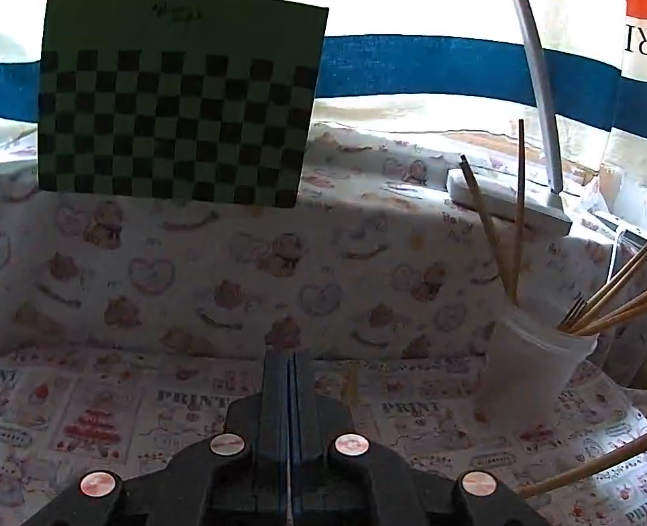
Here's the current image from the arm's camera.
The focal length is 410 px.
Determine whether point (x=530, y=333) is located at a distance greater than 200 millimeters from the camera. (yes/no) Answer: Yes
How far does the camera sit from point (x=163, y=119)? Roughly is fine. Answer: Around 220 millimeters
Give me the depth of point (x=281, y=197). Roughly is fine. Answer: Around 263 millimeters
What is the distance between the camera and point (x=210, y=201)? Roughly is fine. Answer: Around 254 millimeters
What's farther from the viewpoint: point (x=43, y=150) or point (x=387, y=22)? Answer: Point (x=387, y=22)
How far would I have to move to get from point (x=387, y=22) to point (x=210, y=201) in a straight line? Roughly is fine. Answer: Around 261 millimeters
How far off is point (x=579, y=336) from whoever took this picture? Roughly is fine. Answer: Around 262 millimeters
Find the real distance, not the image one, between point (x=163, y=119) and point (x=579, y=336). Roughly is fine. Answer: Around 321 millimeters
